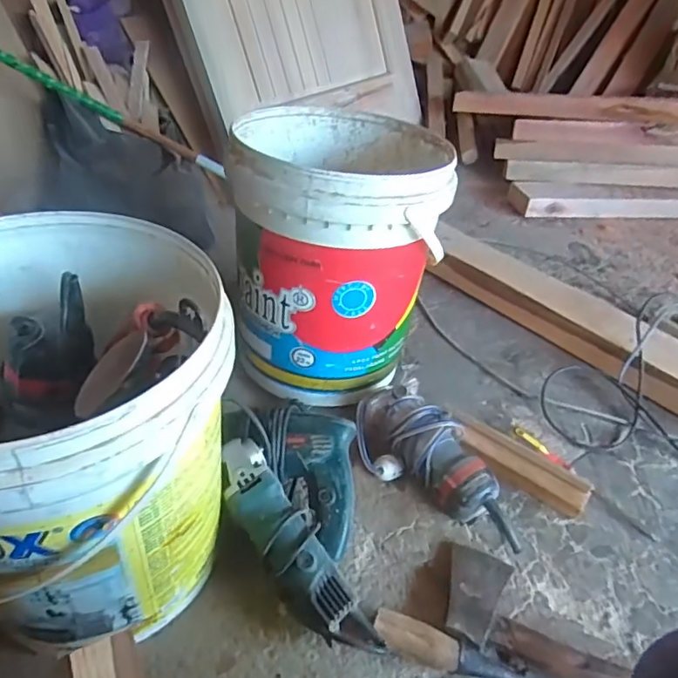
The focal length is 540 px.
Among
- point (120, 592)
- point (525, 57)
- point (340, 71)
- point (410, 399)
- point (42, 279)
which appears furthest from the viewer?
point (525, 57)

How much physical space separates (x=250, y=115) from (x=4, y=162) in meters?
0.561

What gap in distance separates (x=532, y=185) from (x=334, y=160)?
811mm

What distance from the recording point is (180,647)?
590mm

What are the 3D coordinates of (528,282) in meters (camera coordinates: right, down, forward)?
(0.371, -0.110, 1.067)

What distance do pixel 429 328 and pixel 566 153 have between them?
72.2 cm

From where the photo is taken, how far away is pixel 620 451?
2.763 feet

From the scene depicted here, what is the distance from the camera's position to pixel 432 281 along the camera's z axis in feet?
3.688

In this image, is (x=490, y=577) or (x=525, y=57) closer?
(x=490, y=577)

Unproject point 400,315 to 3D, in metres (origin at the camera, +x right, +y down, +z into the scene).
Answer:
(0.088, -0.033, 0.778)

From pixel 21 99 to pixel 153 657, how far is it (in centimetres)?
102.1

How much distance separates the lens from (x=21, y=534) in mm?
396

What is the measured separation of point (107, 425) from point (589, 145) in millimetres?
1388

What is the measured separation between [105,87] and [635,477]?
121.3 cm

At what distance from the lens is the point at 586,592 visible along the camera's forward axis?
2.229 feet

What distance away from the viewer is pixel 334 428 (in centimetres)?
72.0

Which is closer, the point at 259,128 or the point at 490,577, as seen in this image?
the point at 490,577

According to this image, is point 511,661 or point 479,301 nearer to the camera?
point 511,661

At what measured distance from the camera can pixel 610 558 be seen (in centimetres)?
72.0

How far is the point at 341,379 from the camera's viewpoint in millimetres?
805

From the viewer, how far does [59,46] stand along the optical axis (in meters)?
1.075

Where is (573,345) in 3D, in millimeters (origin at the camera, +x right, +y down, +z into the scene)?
(424, 12, 984)

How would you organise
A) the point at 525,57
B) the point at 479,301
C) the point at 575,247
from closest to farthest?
the point at 479,301, the point at 575,247, the point at 525,57
